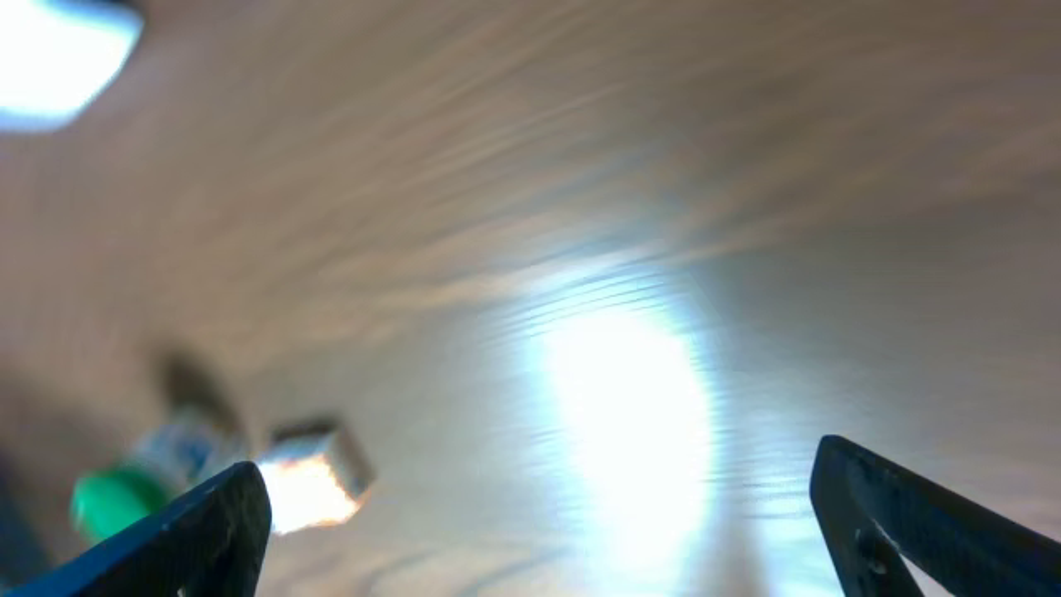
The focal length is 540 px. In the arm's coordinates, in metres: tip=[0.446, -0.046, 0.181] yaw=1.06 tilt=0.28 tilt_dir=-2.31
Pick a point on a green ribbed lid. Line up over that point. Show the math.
Green ribbed lid: at (120, 495)
Spot straight below the gripper: (634, 234)
Gap right in the image ≈ -0.300 m
Gap up in the image ≈ -0.174 m
Image right, in the arm's axes = (cos(yaw), sin(yaw)) = (cos(1.06), sin(1.06)) = (0.489, 0.872)
Image up, in the arm's axes = (-sin(yaw), cos(yaw)) = (-0.872, 0.489)
Move = gap right × image right + gap up × image up = -0.300 × (0.489, 0.872) + (-0.174) × (-0.872, 0.489) = (0.005, -0.347) m
New position = tip + move = (0.446, -0.046) + (0.005, -0.347) = (0.451, -0.393) m
Length of the move = √(0.005² + (-0.347)²) = 0.347 m
Lined up to begin with (within 0.02 m)? 0.347 ≥ 0.02, so no
